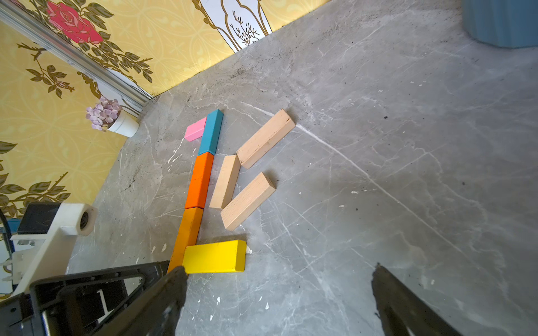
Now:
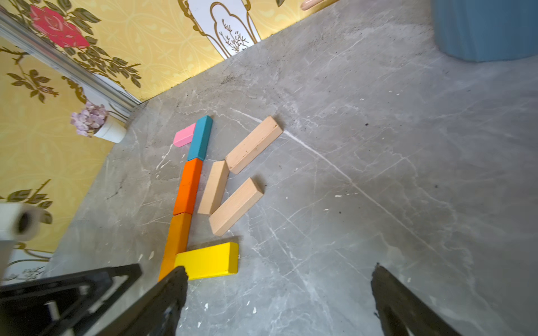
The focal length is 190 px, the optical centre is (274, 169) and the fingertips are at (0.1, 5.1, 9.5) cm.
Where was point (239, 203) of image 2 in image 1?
[250, 198]
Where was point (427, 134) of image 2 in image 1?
[453, 128]
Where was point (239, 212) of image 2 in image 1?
[251, 207]
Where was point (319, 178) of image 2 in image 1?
[334, 173]
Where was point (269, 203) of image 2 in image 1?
[281, 198]
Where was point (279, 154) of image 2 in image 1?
[292, 148]
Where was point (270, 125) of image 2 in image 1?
[282, 118]
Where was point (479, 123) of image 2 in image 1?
[514, 115]
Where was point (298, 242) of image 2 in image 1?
[312, 239]
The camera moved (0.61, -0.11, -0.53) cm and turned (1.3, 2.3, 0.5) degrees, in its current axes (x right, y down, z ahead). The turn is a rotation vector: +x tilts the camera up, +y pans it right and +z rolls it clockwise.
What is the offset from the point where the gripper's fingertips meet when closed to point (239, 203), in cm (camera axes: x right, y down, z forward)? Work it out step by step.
Same point in image 1: (250, 198)
Lens distortion: small
Without the rotation = (250, 198) rotated by (-1.3, -2.3, -0.5) degrees = (242, 203)
Parallax in x = 242 − 239 = 3 px, too small to triangulate
Estimated depth ≈ 23.4 cm
Right of the camera ≈ -4.4 cm
Down from the camera ≈ 3.9 cm
Offset = (right, down, depth) − fingertips = (-4.4, 3.9, 23.4) − (0.1, 5.1, 9.5) = (-4.5, -1.2, 13.9) cm
Would closing now pinch that exact spot? no
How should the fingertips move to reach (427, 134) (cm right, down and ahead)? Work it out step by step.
Same point in image 1: (453, 128)
Lens distortion: small
Without the rotation = (453, 128) rotated by (-1.3, -2.3, -0.5) degrees = (438, 132)
Parallax in x = 438 − 427 = 11 px
Pixels from centre = 438 − 274 = 164 px
Depth = (focal length × move right − pixels from centre × move ahead) / parallax = (190 × 0.61 − 164 × (-0.53)) / 11 = (115.9 − (-86.92)) / 11 = 202.82 / 11 = 18.4 cm
Right of the camera ≈ 14.8 cm
Down from the camera ≈ -3.2 cm
Offset = (right, down, depth) − fingertips = (14.8, -3.2, 18.4) − (0.1, 5.1, 9.5) = (14.7, -8.3, 8.9) cm
Would closing now pinch that exact spot? no
